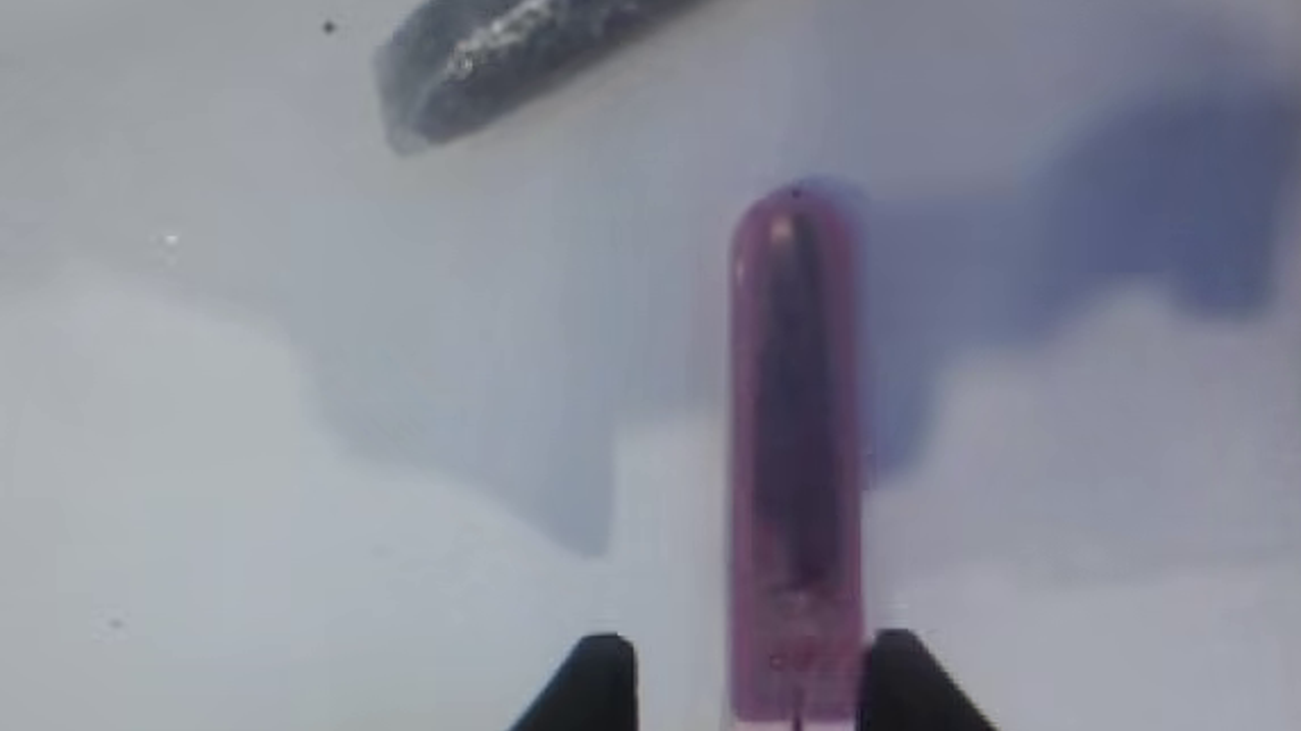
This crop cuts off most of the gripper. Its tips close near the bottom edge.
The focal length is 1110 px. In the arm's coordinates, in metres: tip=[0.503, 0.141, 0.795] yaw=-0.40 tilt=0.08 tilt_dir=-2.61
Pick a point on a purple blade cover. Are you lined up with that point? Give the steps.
Purple blade cover: at (795, 545)
Going straight down, the gripper lands at: (756, 571)
Gap right in the picture ≈ 0.004 m
Gap up in the picture ≈ 0.005 m
Picture right, in the arm's axes = (cos(yaw), sin(yaw)) = (cos(-0.40), sin(-0.40)) = (0.921, -0.389)
Picture up, in the arm's axes = (-sin(yaw), cos(yaw)) = (0.389, 0.921)
Move = gap right × picture right + gap up × picture up = 0.004 × (0.921, -0.389) + 0.005 × (0.389, 0.921) = (0.006, 0.003) m
Goal = tip + move = (0.503, 0.141) + (0.006, 0.003) = (0.509, 0.144) m
Length of the move = √(0.006² + 0.003²) = 0.007 m
Lined up (within 0.02 m)? 0.007 < 0.02, so yes
